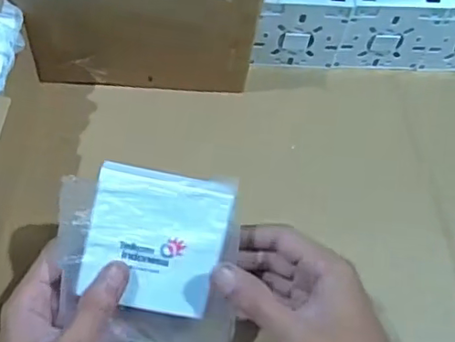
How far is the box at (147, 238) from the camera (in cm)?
35.4
